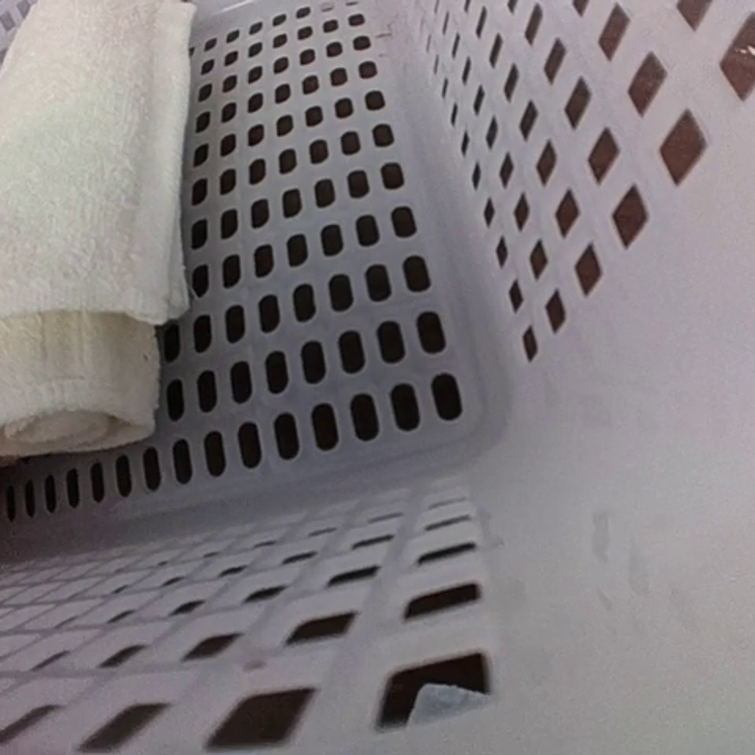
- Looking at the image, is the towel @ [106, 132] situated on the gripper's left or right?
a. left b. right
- a
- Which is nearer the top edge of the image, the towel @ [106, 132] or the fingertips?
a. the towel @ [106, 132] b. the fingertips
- a
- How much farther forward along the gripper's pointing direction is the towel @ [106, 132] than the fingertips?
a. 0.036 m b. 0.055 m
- b
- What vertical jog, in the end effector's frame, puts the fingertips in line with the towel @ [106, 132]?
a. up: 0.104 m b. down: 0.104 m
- a
